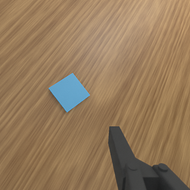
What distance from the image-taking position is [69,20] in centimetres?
31.3

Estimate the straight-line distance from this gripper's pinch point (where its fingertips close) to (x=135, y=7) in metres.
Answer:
0.379

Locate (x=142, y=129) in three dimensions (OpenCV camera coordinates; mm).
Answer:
(90, 65, 293)

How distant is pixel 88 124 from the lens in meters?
0.266

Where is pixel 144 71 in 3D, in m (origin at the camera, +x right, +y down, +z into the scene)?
(0.107, -0.050, 0.332)

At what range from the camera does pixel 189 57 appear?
38.3cm

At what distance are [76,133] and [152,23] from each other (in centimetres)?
31.9

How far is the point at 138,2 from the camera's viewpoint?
0.385m

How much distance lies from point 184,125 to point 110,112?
0.549 feet

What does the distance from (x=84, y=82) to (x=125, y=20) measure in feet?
0.619

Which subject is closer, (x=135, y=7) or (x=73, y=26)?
(x=73, y=26)

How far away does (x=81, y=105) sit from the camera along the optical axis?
10.72 inches

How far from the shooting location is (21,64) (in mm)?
262

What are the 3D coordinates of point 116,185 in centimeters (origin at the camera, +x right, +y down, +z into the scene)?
(3.5, 14.8, 25.2)

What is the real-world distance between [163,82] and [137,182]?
0.310 meters

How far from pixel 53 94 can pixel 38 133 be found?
0.066 metres

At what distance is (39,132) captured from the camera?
241 mm

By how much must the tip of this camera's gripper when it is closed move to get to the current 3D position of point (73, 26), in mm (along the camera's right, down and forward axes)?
(-10, -170, 191)

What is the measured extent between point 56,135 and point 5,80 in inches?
4.72

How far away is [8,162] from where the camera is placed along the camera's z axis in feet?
0.720

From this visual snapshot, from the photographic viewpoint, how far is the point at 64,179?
233 mm
